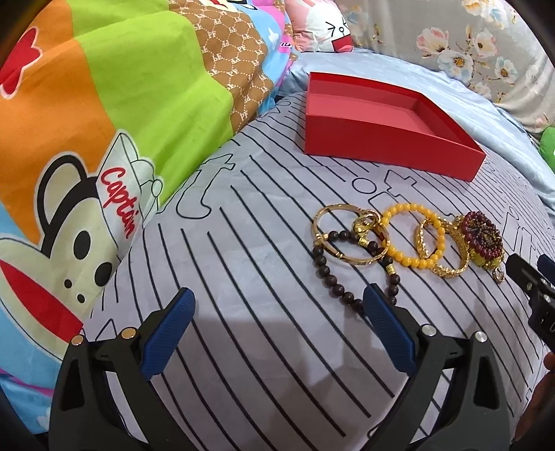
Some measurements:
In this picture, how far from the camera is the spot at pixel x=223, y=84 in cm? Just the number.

23.0

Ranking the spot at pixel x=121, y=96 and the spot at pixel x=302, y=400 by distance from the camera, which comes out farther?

spot at pixel x=121, y=96

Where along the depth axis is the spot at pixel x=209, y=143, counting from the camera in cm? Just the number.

22.9

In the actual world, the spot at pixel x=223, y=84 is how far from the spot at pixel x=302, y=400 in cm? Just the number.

32.8

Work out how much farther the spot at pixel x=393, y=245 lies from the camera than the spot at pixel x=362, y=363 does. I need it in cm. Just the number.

5.1

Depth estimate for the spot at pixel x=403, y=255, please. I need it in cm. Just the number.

14.1

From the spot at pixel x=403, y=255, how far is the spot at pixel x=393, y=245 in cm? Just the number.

1.3

